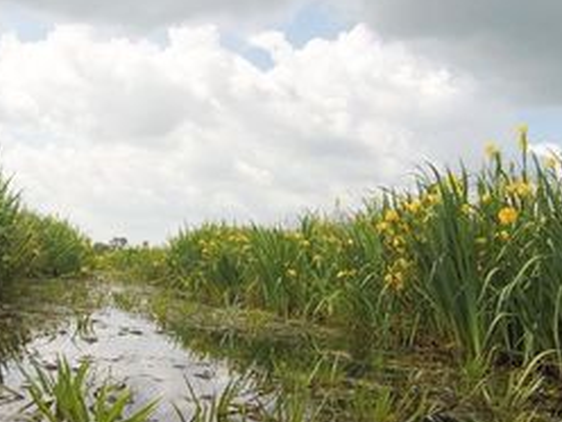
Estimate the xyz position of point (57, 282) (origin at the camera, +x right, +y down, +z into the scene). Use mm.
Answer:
(-2796, 892, 10629)

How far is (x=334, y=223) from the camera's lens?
949 cm

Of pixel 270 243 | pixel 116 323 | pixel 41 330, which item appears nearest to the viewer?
pixel 41 330

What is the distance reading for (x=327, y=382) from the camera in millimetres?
4385

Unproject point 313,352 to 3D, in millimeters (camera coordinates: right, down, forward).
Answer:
(186, 906, 5645)

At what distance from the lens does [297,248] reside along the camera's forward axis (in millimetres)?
9295

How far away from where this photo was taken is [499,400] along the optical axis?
13.1 ft

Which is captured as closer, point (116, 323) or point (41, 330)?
point (41, 330)

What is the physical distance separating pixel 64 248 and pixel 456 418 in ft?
30.1

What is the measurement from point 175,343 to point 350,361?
1.30m

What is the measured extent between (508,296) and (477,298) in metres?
0.18

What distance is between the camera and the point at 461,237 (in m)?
5.54

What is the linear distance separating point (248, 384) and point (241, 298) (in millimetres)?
5542

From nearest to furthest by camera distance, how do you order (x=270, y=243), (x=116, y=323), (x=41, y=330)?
(x=41, y=330), (x=116, y=323), (x=270, y=243)

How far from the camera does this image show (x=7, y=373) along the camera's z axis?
4039 millimetres

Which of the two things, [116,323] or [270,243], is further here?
[270,243]

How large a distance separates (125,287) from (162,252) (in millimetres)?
3593

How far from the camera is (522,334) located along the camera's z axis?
17.7 feet

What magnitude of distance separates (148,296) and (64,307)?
9.75 ft

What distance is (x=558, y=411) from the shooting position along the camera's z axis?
159 inches

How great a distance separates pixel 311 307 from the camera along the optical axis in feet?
27.5

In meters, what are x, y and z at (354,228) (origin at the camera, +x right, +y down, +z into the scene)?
(0.58, 0.15, 7.61)
